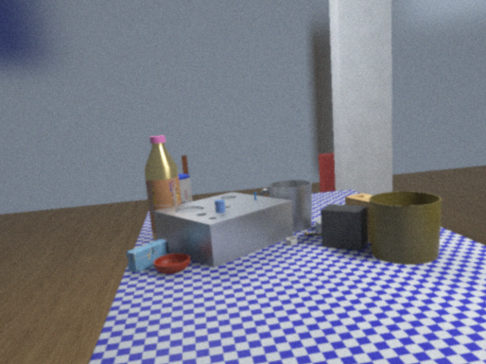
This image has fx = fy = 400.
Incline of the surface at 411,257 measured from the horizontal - 88°
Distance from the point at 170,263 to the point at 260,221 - 6.8 inches
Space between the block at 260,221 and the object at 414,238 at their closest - 6.4 inches
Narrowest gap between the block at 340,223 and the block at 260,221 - 2.9 inches
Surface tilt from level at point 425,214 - 90°
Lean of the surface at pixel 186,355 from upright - 90°
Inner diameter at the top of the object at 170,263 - 2.1 inches
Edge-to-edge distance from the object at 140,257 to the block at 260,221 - 0.7 inches
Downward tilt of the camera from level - 9°
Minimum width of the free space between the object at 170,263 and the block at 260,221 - 0.6 inches
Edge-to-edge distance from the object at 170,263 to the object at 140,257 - 0.6 inches
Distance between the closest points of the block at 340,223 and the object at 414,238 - 0.5 inches
